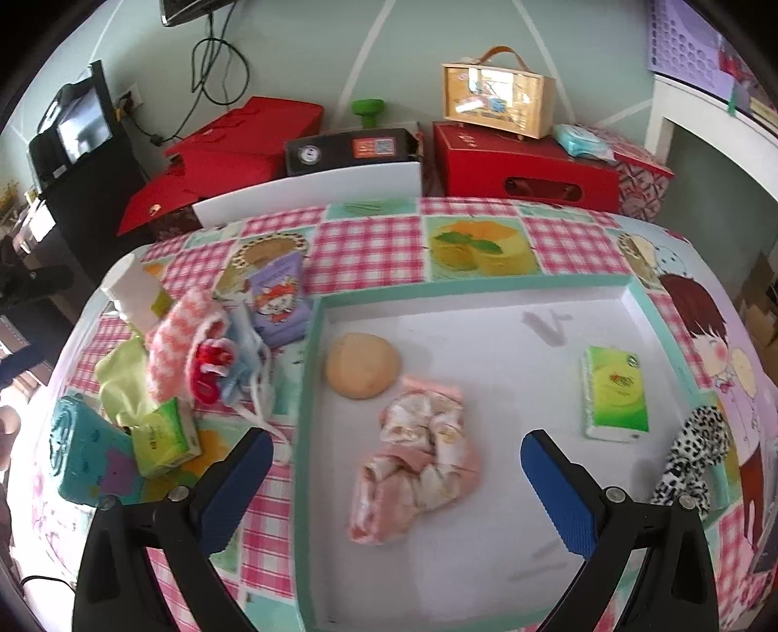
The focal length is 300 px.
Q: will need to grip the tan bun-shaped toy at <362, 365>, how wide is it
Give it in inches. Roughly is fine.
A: Approximately 2 in
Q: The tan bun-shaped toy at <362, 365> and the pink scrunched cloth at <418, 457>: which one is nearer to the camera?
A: The pink scrunched cloth
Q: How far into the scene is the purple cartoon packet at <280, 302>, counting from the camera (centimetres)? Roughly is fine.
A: Approximately 24 cm
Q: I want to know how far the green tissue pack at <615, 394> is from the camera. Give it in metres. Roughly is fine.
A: Approximately 0.15 m
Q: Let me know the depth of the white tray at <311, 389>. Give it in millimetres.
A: Approximately 191 mm
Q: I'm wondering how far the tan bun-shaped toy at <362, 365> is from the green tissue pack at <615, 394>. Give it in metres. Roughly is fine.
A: Approximately 0.17 m
